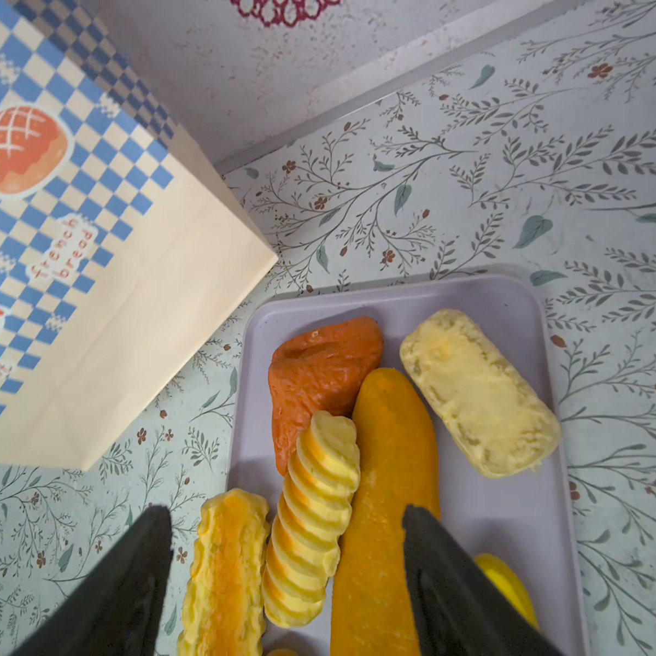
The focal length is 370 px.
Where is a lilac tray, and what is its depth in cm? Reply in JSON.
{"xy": [507, 517], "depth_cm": 25.0}
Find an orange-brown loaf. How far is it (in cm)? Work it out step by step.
Pixel: (321, 365)
Endpoints: (273, 419), (375, 321)
Size in pixels = √((375 − 273)² + (419 − 321)²) = 141 px
Physical size ≈ 12.0 cm
Depth = focal length × physical size / size in pixels = 370 × 12.0 / 141 = 31.5 cm
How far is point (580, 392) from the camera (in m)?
0.254
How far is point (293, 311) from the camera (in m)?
0.385
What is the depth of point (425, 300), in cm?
32.1
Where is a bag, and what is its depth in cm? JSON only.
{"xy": [15, 247], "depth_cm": 23.5}
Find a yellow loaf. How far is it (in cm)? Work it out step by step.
Pixel: (321, 481)
Endpoints: (277, 512), (345, 529)
Size in pixels = √((345 − 277)² + (529 − 512)²) = 70 px
Physical size ≈ 4.9 cm
Depth = focal length × physical size / size in pixels = 370 × 4.9 / 70 = 25.9 cm
